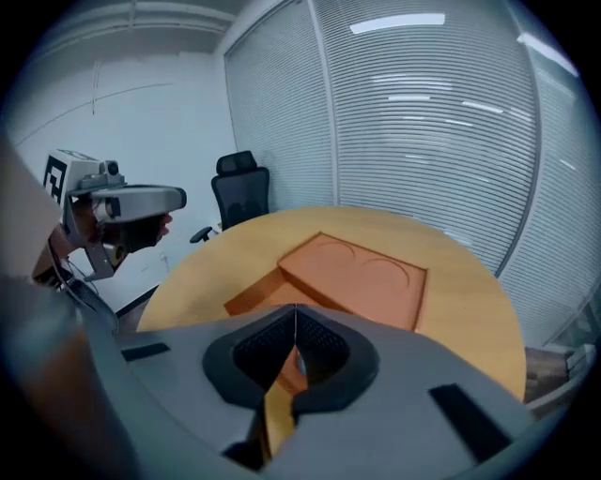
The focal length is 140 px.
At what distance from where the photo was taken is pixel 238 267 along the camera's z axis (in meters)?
0.372

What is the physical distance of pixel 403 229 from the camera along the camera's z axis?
46.7cm

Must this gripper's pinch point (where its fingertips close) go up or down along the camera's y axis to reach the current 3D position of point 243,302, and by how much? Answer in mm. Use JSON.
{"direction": "down", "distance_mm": 65}

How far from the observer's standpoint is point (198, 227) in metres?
1.434

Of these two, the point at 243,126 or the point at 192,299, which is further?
the point at 243,126

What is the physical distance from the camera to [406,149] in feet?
1.697

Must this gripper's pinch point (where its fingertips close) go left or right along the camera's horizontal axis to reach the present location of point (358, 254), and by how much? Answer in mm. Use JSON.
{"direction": "right", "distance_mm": 121}

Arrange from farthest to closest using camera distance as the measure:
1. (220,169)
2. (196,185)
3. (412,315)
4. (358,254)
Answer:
1. (196,185)
2. (220,169)
3. (358,254)
4. (412,315)

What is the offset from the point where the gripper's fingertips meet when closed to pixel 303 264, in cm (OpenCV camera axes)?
(1.3, -0.2, 15.6)

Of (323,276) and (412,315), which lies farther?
(323,276)

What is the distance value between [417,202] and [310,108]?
0.821 m

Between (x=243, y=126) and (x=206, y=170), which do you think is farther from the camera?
(x=206, y=170)

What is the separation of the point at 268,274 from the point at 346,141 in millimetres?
805

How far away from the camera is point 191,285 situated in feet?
1.038

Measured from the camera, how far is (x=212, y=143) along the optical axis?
1190 mm

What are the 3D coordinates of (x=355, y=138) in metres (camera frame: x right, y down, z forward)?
(0.296, -0.536, 0.642)

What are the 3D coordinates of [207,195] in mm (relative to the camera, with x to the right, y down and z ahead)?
(-1044, -476, 1389)

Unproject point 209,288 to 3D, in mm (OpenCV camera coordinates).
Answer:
(-225, 126, 307)

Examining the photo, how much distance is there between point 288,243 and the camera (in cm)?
45.7

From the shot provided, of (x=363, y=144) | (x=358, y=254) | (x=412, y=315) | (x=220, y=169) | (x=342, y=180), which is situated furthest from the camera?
(x=220, y=169)

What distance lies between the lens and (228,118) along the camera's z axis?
114.3cm

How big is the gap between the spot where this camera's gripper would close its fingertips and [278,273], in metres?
0.178

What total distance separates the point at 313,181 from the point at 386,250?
740 mm

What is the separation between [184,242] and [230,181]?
0.944m

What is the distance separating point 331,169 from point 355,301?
2.732 feet

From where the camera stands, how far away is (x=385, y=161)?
1.997 feet

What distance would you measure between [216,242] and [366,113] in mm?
928
